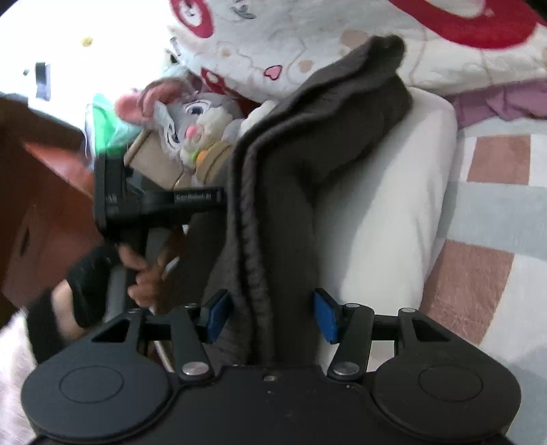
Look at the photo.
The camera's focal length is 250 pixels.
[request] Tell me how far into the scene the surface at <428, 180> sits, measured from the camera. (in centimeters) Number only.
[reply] 16.3
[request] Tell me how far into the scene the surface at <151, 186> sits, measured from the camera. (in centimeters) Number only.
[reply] 66.6
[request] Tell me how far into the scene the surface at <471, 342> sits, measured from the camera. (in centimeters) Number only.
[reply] 11.3
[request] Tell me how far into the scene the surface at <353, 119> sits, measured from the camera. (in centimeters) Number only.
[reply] 15.3
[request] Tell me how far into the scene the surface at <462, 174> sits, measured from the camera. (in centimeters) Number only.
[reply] 18.6
